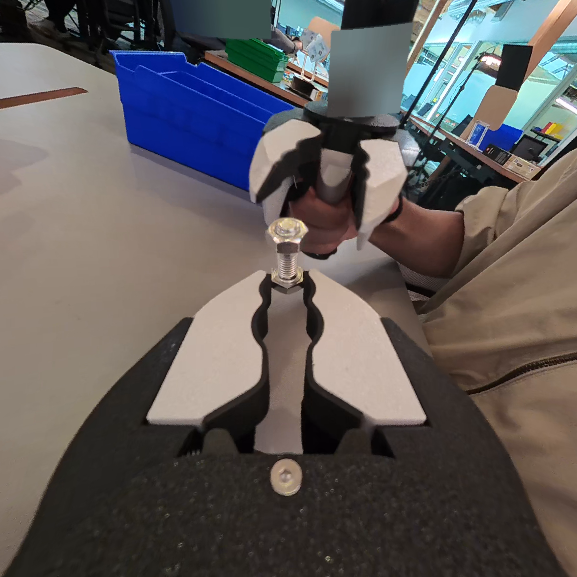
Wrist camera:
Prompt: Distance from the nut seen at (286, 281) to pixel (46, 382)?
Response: 6.2 inches

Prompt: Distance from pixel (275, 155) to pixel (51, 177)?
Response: 11.2 inches

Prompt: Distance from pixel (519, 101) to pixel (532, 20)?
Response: 41.1 inches

